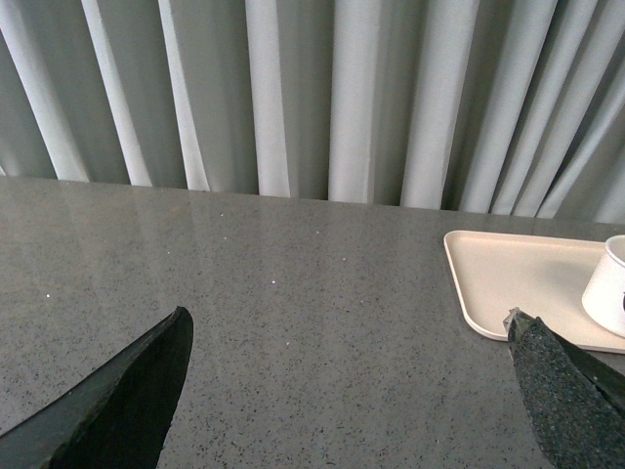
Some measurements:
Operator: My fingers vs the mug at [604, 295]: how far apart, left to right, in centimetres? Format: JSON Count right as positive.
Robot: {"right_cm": 30.0}
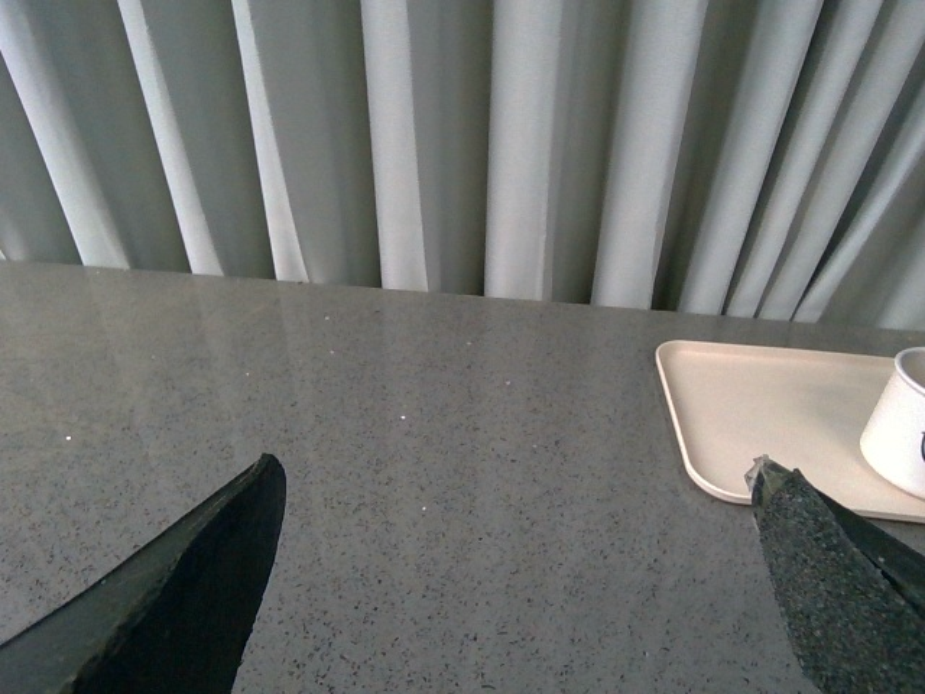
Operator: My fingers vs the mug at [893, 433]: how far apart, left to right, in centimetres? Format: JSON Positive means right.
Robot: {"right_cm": 29.9}
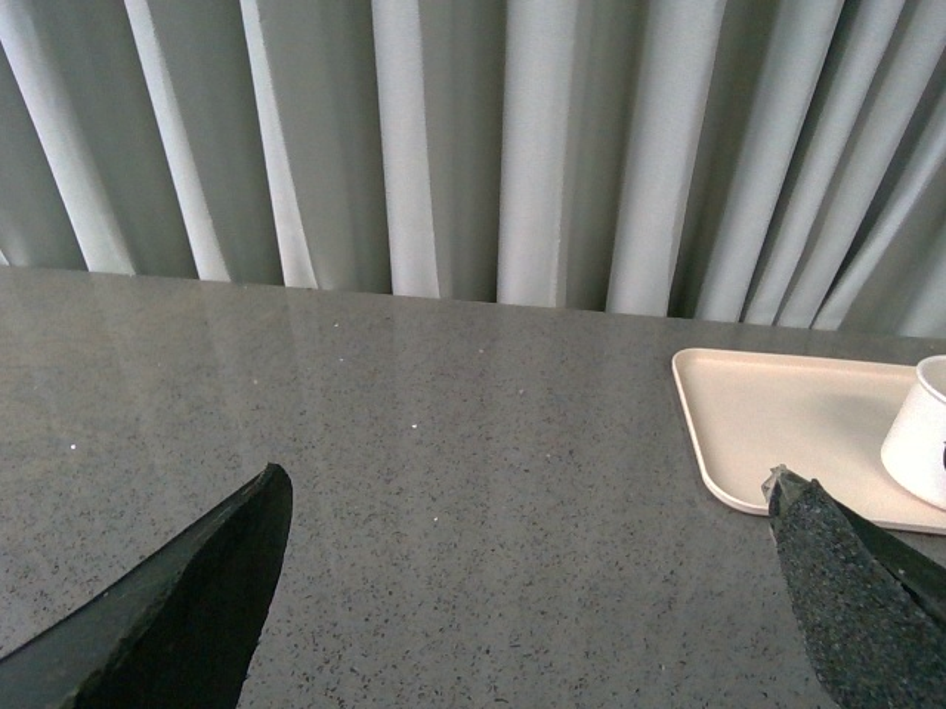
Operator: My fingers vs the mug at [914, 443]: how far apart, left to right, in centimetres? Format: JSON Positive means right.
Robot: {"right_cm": 29.9}
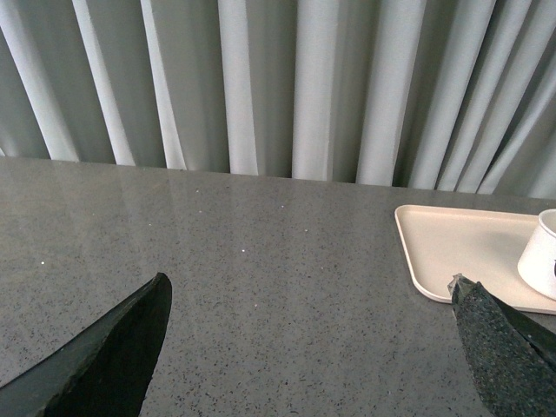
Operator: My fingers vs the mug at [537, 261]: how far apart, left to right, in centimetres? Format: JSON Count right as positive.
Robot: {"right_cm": 29.9}
